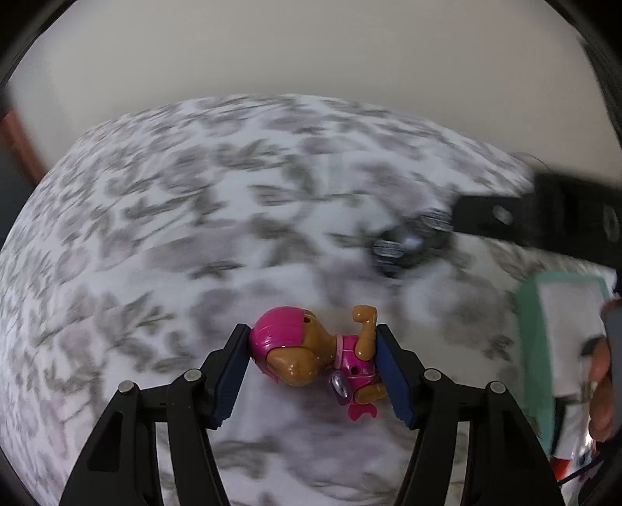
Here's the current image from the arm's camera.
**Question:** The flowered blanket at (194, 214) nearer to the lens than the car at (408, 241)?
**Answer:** no

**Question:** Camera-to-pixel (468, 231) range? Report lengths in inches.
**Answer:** ~3.5 in

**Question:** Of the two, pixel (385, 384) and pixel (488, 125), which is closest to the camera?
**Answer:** pixel (385, 384)

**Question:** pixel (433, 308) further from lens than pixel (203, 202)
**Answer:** no

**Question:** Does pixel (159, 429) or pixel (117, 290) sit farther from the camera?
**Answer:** pixel (117, 290)

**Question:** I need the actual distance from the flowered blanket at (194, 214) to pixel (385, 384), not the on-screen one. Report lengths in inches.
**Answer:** ~7.0 in

